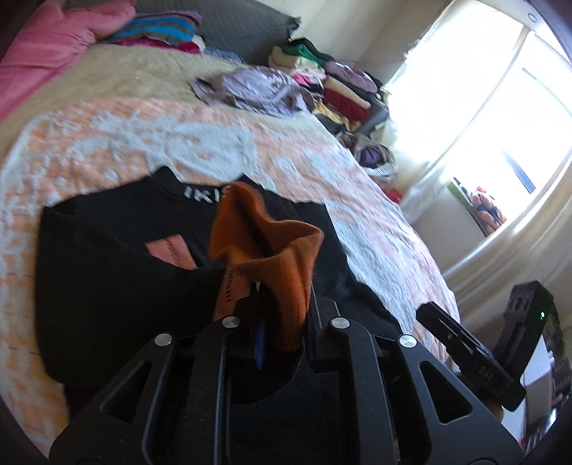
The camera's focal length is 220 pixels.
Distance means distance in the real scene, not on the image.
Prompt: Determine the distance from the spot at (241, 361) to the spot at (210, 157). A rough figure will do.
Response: Roughly 14 in in a straight line.

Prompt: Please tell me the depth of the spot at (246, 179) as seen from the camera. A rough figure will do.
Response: Looks like 13 in.

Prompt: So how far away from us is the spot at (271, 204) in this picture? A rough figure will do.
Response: 13 in.

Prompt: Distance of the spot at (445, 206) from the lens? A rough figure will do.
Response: Roughly 56 in from the viewpoint.

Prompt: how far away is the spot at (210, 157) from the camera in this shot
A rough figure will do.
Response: The camera is 14 in from the spot at (210, 157).

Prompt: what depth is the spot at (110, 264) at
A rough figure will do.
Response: The camera is 6 in from the spot at (110, 264).

